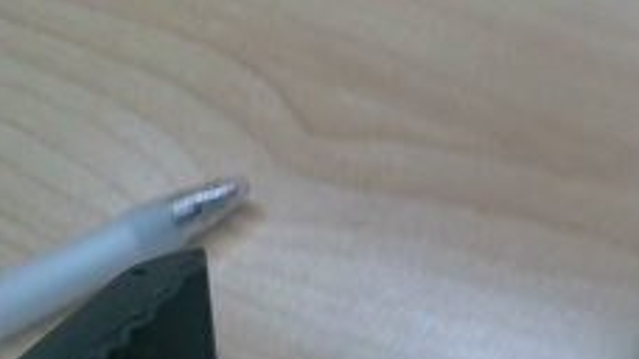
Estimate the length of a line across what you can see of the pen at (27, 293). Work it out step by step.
Physical span ≈ 1.1 cm
Edges: (15, 268), (40, 318)
Apparent span = √((40 - 15)² + (318 - 268)²) = 56 px
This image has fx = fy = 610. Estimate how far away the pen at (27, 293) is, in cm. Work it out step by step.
Distance = focal length · physical span / apparent span = 610 · 1.1 / 56 = 12.0 cm
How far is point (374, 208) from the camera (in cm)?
13.1
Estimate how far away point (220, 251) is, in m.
0.13
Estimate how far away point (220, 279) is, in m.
0.12
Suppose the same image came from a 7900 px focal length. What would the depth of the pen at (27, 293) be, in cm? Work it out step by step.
Distance = focal length · physical span / apparent span = 7900 · 1.1 / 56 = 155.2 cm
